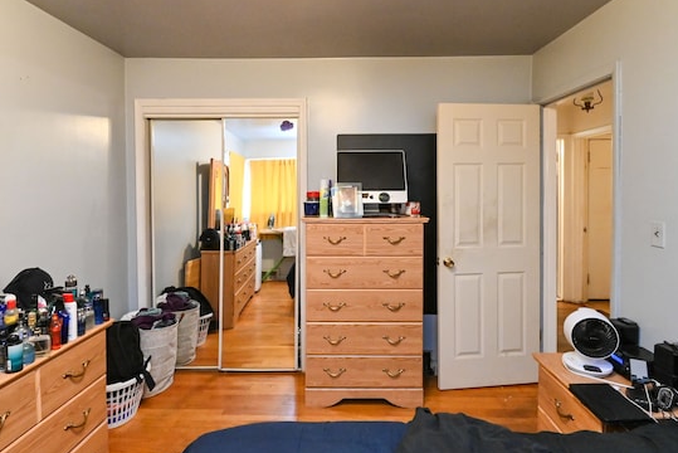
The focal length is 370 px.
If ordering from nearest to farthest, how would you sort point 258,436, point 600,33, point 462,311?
point 258,436
point 600,33
point 462,311

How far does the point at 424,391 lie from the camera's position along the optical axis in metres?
2.71

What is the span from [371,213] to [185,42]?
1734 millimetres

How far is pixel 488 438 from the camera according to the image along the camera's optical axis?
1065 mm

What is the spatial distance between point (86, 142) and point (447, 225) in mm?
2508

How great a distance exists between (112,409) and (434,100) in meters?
2.96

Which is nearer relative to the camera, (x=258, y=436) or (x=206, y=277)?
(x=258, y=436)

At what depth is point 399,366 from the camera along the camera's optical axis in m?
2.45

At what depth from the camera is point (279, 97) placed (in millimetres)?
2790

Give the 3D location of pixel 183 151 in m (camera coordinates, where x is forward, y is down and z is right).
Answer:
(2.96, -0.61, -1.27)

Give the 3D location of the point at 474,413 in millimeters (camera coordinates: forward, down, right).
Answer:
(2465, 1180, 854)

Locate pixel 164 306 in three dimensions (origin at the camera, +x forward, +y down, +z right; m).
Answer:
(2.80, 0.60, -1.33)

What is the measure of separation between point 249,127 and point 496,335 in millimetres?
2418

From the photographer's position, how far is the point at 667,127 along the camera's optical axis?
1.72 m

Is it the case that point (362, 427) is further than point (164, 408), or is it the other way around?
point (164, 408)

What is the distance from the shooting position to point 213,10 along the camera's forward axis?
2.04 m

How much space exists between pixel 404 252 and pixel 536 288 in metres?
1.13

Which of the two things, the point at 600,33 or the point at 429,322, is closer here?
the point at 600,33

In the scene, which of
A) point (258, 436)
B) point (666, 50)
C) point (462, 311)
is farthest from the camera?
point (462, 311)

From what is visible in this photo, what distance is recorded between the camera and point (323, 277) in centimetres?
240

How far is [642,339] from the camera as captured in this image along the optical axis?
74.8 inches

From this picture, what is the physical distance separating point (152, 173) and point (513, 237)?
2788 millimetres

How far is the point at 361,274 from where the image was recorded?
2403 mm
